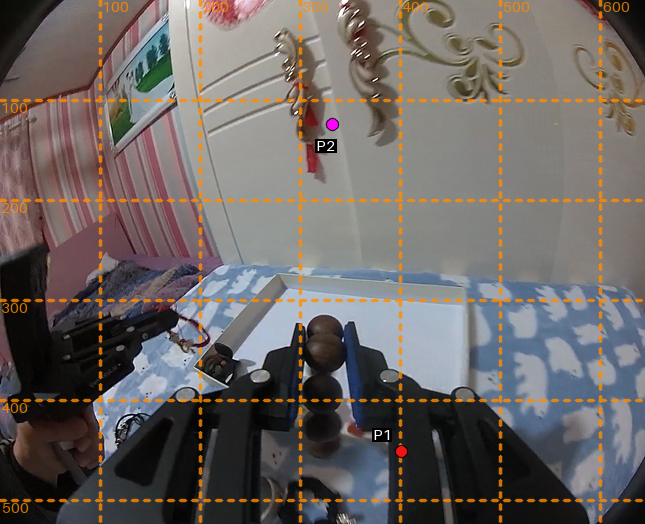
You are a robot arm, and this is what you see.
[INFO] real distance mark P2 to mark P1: 17 inches
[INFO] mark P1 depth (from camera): 2 inches
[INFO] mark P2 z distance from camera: 14 inches
